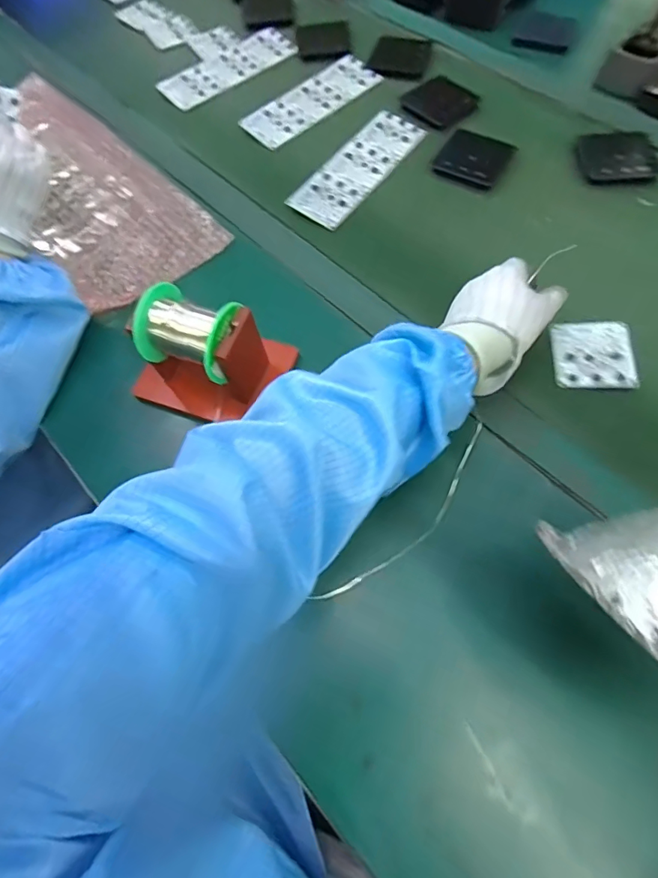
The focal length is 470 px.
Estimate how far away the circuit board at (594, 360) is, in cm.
44.6
